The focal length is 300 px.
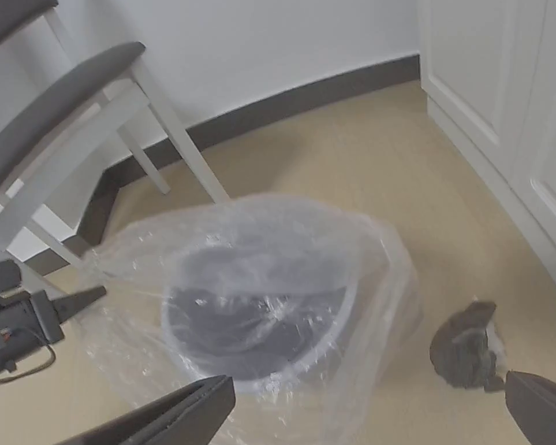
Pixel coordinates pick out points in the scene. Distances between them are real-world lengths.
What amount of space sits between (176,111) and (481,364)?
0.99 metres

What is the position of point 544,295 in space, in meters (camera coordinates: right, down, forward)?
(0.432, 0.122, 0.357)

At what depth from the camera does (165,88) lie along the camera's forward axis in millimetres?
863

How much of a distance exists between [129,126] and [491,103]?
1.00 metres

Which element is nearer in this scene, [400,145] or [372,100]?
[400,145]

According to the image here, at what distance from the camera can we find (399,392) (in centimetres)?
38.3

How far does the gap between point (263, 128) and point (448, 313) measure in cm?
78.9

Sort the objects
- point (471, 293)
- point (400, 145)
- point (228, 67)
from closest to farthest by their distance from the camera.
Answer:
point (471, 293) → point (400, 145) → point (228, 67)

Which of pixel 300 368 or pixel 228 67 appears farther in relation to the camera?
pixel 228 67

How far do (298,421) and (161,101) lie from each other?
0.55 metres

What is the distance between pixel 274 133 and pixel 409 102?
0.42 metres

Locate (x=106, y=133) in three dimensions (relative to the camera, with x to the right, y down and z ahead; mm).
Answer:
(-264, -130, 435)

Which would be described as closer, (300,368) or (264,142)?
(300,368)

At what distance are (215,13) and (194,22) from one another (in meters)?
0.06

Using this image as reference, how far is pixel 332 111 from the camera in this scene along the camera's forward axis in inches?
35.46

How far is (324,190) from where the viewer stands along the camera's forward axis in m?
0.70

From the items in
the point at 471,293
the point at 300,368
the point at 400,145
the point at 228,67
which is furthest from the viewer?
the point at 228,67

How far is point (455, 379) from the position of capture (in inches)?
10.43

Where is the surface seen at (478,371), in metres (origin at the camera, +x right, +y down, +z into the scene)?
(0.204, 0.162, 0.248)

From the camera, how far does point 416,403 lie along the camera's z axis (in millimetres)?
361

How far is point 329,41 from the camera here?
2.568 feet

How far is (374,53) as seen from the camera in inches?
31.73

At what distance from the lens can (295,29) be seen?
2.482ft
